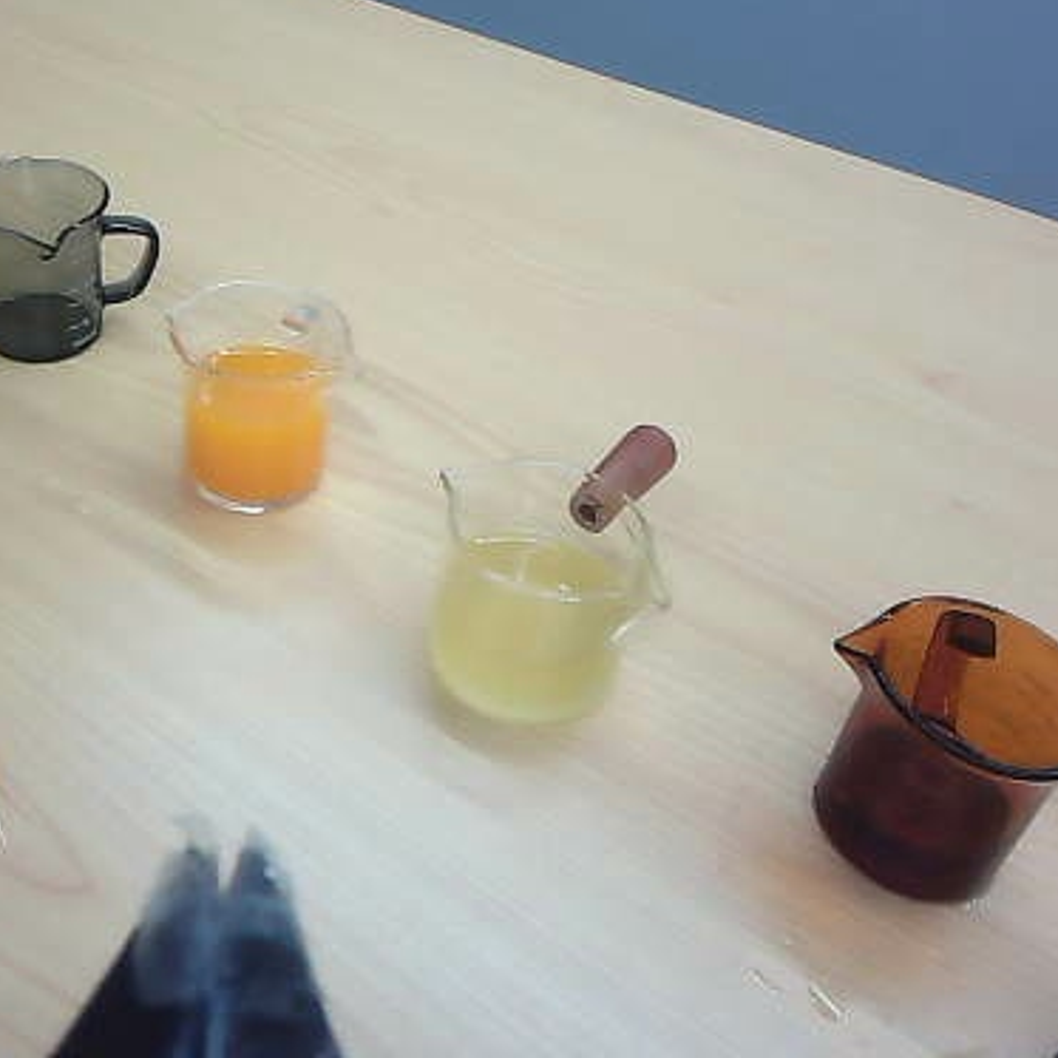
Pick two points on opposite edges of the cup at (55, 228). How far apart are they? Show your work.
Physical span ≈ 7.7 cm
Edges: (41, 159), (81, 351)
Apparent span = sqrt((81 - 41)^2 + (351 - 159)^2) = 196 px
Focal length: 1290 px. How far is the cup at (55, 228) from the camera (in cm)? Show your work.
Depth = focal length * physical span / apparent span = 1290 * 7.7 / 196 = 50.7 cm
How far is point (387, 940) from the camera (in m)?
0.327
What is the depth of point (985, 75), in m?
1.513
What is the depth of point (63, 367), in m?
0.504
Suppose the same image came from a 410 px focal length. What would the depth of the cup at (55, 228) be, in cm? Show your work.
Depth = focal length * physical span / apparent span = 410 * 7.7 / 196 = 16.1 cm
